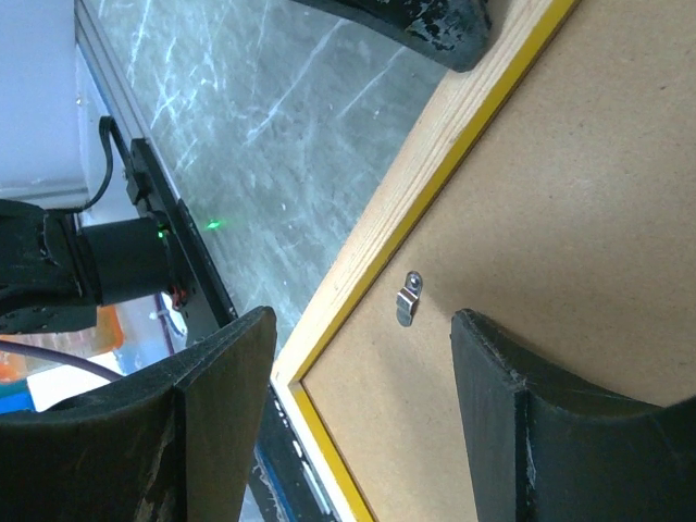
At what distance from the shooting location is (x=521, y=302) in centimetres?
13.4

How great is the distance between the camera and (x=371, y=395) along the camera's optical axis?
0.209 metres

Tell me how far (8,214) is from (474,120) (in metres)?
0.318

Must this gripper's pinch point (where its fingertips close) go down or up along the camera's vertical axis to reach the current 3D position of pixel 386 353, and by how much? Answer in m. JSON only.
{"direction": "down", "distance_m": 0.020}

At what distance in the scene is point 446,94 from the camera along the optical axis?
0.417 ft

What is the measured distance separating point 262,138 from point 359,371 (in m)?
0.132

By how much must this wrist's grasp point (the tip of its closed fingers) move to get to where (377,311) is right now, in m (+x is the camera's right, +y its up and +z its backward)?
(0.007, -0.003, -0.042)

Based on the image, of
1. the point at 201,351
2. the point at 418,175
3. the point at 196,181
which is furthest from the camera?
the point at 196,181

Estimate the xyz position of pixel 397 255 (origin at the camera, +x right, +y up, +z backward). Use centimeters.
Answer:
(1.9, 0.2, -17.3)

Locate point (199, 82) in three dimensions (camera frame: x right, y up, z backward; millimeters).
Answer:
(-93, 113, -304)

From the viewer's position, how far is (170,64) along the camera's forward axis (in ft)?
1.101

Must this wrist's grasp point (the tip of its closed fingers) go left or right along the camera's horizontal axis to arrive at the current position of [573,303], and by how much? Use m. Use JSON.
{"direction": "right", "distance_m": 0.055}

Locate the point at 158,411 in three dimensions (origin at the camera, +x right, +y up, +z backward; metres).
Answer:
(-0.029, -0.023, -0.075)

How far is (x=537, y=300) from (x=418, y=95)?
0.264 feet

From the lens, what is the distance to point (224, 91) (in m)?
0.278

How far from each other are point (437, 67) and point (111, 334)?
645 mm

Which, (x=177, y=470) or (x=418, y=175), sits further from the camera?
(x=418, y=175)

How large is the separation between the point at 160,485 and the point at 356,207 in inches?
5.65

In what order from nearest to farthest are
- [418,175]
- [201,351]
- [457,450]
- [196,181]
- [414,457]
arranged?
[201,351]
[418,175]
[457,450]
[414,457]
[196,181]

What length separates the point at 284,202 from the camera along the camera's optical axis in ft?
0.821

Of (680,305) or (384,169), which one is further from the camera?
(384,169)

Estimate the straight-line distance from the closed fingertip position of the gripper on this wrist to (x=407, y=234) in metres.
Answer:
0.035

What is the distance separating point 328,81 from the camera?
7.79 inches

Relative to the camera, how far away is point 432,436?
180 mm

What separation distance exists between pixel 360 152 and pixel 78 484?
0.156 m

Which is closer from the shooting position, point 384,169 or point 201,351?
point 201,351

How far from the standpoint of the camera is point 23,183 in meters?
0.639
